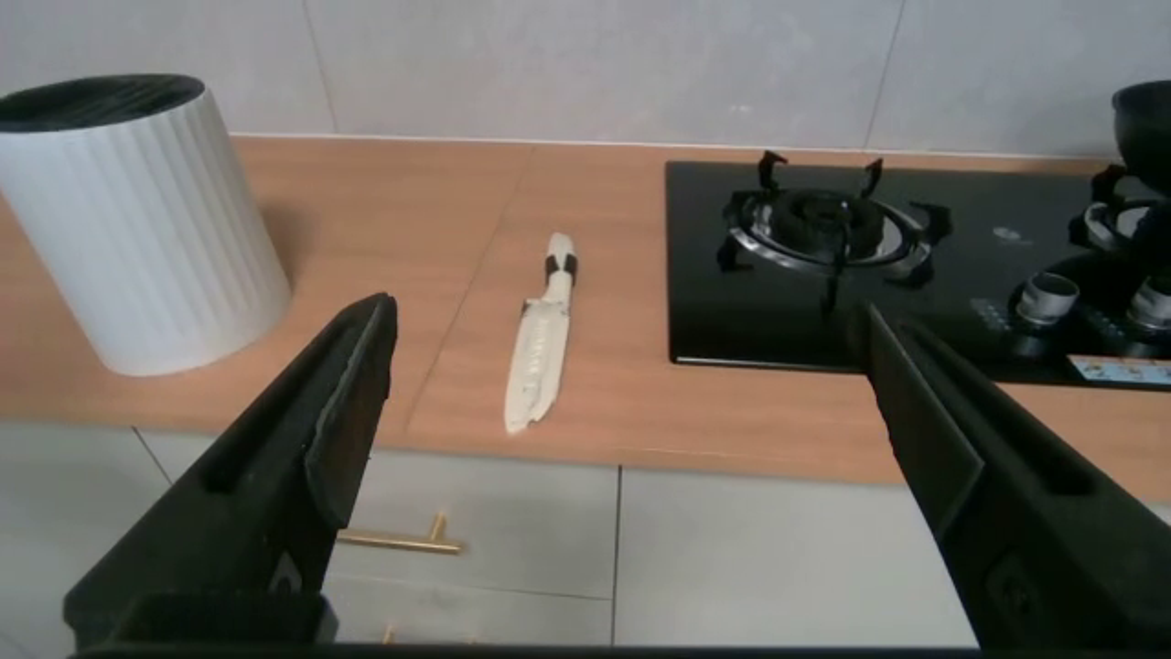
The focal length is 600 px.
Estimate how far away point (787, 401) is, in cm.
41.6
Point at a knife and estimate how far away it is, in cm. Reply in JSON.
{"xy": [542, 343], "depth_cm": 44.8}
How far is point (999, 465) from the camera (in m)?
0.080
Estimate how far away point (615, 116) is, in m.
0.869
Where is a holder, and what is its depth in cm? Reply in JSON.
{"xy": [136, 216], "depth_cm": 41.2}
